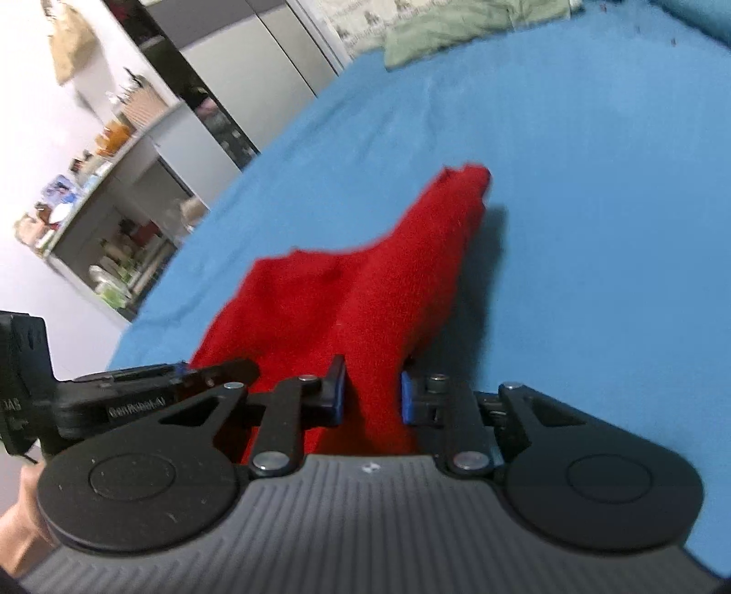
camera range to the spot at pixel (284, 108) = 49.0 inches
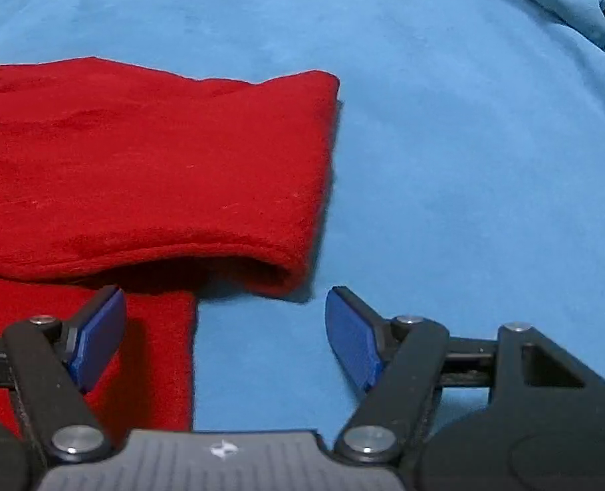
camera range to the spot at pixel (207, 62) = 13.1 inches
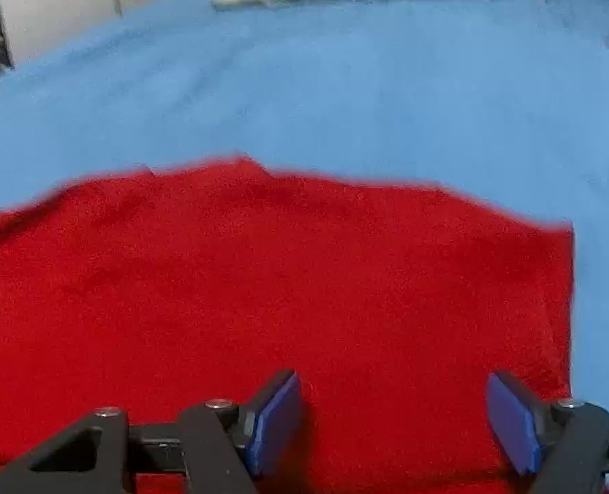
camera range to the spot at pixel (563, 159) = 11.9 inches
